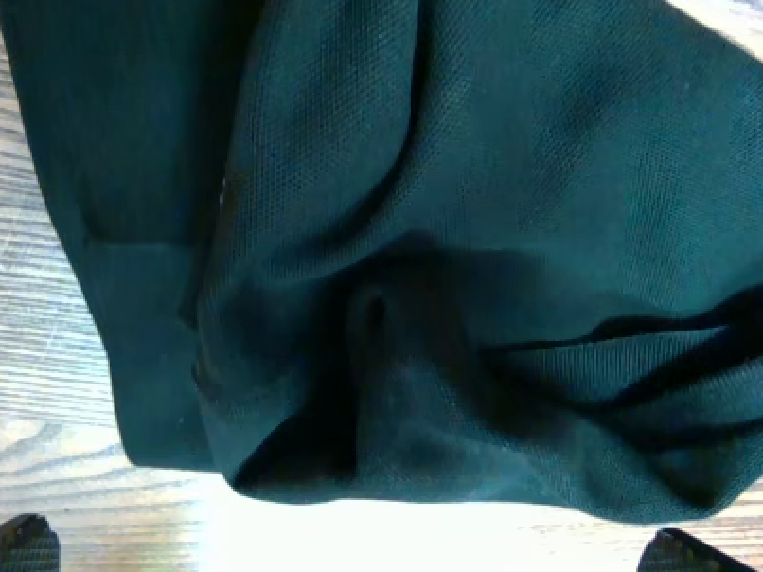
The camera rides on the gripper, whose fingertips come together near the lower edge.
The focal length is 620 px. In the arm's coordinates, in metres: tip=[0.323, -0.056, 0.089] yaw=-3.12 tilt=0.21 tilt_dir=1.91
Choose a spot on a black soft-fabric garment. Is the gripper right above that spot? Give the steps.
Black soft-fabric garment: pixel (495, 256)
Spot straight below the gripper: (326, 241)
Offset right in the picture: about 0.044 m
Offset up in the picture: about 0.002 m
Picture right, in the arm's axes = (cos(yaw), sin(yaw)) = (cos(-3.12), sin(-3.12)) = (-1.000, -0.022)
Picture up, in the arm's axes = (-sin(yaw), cos(yaw)) = (0.022, -1.000)
Move = offset right * picture right + offset up * picture up = 0.044 * (-1.000, -0.022) + 0.002 * (0.022, -1.000) = (-0.044, -0.003) m
New position = tip + move = (0.323, -0.056) + (-0.044, -0.003) = (0.279, -0.059) m
Distance to move = sqrt((-0.044)^2 + (-0.003)^2) = 0.044 m
Lined up (within 0.02 m)? 0.044 >= 0.02, so no
